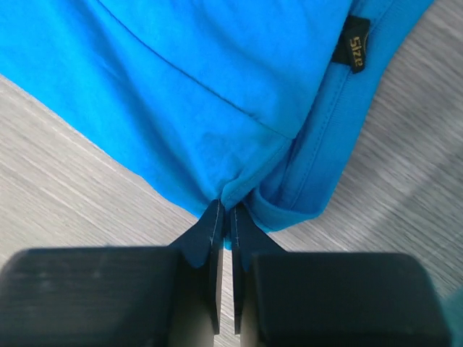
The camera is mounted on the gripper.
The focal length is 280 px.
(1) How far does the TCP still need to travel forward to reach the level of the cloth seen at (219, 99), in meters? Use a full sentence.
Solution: Looking down the gripper's axis, the fingertips are behind the cloth seen at (219, 99) by 0.025 m.
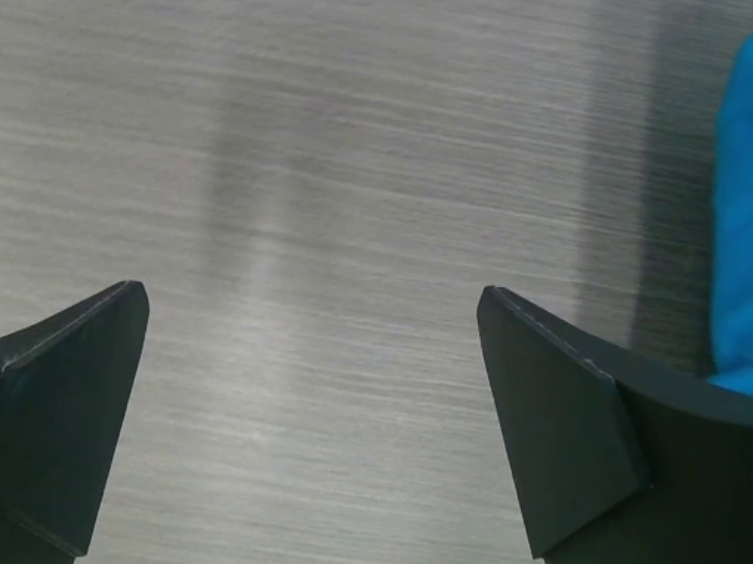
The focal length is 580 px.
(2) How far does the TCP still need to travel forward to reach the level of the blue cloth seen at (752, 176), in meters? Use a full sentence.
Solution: Looking down the gripper's axis, the fingertips are behind the blue cloth seen at (752, 176) by 0.071 m.
